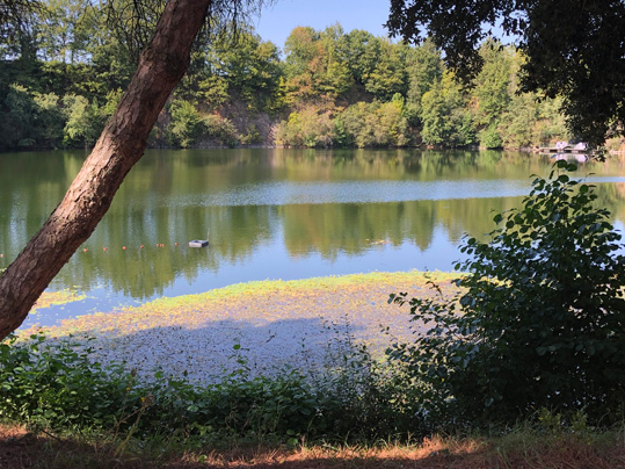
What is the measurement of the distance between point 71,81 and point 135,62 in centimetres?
4190

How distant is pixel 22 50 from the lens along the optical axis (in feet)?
13.4

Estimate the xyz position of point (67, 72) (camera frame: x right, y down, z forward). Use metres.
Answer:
(-16.84, -11.14, 39.41)

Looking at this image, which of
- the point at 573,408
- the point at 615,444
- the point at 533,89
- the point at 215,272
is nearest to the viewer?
the point at 615,444

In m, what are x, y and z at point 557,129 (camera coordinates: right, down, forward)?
(19.64, -8.46, 48.21)

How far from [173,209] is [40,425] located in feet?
52.5

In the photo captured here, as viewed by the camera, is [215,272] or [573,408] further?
[215,272]

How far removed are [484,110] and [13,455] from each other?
55345 millimetres

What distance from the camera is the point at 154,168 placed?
31.5 meters

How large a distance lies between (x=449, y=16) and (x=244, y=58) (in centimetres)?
5114

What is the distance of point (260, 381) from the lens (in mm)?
4772

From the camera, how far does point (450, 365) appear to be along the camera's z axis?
4.11 m

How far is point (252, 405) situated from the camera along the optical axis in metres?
4.15

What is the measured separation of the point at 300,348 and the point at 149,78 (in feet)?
18.5

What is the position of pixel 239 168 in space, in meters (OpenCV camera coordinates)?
(-4.24, -3.80, 33.73)

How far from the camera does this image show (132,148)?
2.00 m

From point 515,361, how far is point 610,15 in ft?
9.13

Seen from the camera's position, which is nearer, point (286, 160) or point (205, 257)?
point (205, 257)

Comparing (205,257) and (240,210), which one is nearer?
(205,257)

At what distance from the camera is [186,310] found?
920cm

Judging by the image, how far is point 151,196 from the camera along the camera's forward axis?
69.7 feet

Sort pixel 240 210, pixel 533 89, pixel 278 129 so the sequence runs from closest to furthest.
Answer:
pixel 533 89 < pixel 240 210 < pixel 278 129

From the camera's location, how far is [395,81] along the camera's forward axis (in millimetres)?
60764
